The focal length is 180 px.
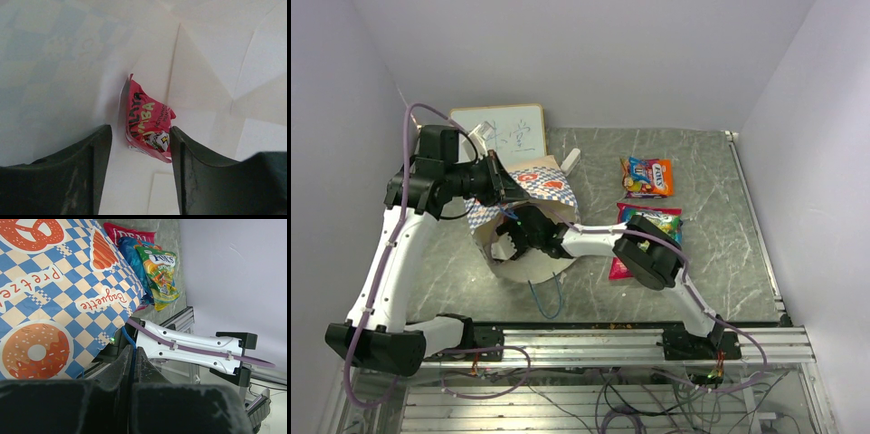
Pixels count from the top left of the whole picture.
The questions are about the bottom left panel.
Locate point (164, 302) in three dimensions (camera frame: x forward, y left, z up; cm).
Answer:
(44.7, -5.5, 6.4)

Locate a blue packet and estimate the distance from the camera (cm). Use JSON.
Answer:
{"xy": [132, 259], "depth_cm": 42.6}

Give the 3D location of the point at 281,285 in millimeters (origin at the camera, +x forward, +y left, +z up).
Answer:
(634, -506, 153)

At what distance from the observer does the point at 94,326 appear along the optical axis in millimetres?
164

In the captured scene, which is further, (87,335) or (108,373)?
(87,335)

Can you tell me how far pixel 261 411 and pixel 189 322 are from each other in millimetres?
491

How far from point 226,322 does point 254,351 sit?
17.8 cm

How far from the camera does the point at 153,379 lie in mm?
77

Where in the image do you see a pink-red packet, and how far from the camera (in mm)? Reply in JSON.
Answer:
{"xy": [130, 232], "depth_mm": 480}

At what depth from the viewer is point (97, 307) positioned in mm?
171

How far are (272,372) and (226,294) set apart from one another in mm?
409

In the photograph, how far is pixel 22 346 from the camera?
12.5cm

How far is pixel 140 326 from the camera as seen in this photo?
26.7cm

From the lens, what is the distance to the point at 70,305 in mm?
154

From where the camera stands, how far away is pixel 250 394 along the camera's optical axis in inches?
33.43

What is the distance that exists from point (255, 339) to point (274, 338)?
0.558 metres

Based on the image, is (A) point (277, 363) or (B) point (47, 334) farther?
(A) point (277, 363)

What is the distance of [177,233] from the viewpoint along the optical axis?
2.388ft

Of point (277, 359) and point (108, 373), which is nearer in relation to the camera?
point (108, 373)
